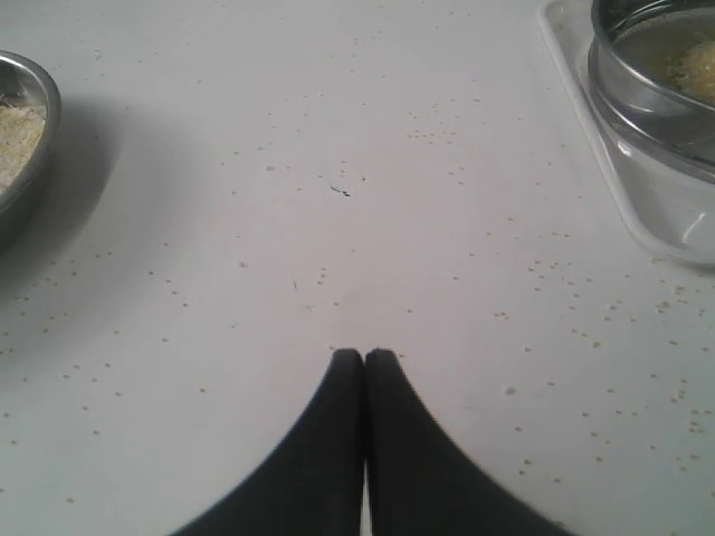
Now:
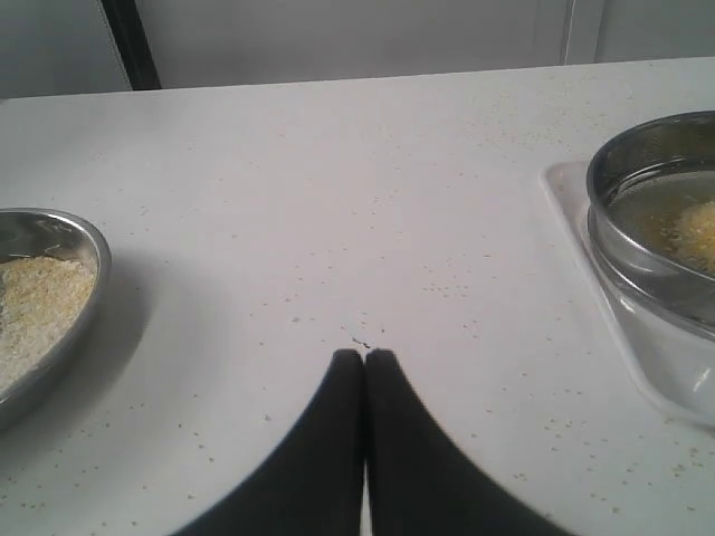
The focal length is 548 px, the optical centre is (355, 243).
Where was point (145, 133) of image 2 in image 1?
out of view
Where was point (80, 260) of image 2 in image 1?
[31, 106]
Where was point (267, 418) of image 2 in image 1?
[243, 265]
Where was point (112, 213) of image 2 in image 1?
[63, 58]
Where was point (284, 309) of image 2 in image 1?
[257, 158]
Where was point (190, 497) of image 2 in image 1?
[165, 340]
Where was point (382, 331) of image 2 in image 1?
[363, 179]
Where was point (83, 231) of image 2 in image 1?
[28, 71]
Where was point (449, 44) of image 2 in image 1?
out of view
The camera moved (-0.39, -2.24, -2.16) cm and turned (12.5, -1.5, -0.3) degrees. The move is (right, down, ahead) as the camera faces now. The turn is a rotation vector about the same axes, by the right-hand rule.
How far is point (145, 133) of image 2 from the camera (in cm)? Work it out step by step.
Match in image 1: out of view, so can't triangulate
Depth ≈ 61.9 cm
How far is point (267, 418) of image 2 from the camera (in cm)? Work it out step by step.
Match in image 1: (243, 265)
Lens distortion: small
With the camera's turn undone = (243, 265) rotated by (-12.5, 1.5, 0.3) degrees = (254, 387)
Shift in y = 387 - 418 = -31 px
Pixels from centre = 387 - 243 = 144 px
Depth = (focal length · move down - pixels from centre · move ahead) / shift = (548 · (-2.24) - 144 · (-2.16)) / (-31) = (-1227.52 - (-311.04)) / (-31) = -916.48 / (-31) = 29.6 cm
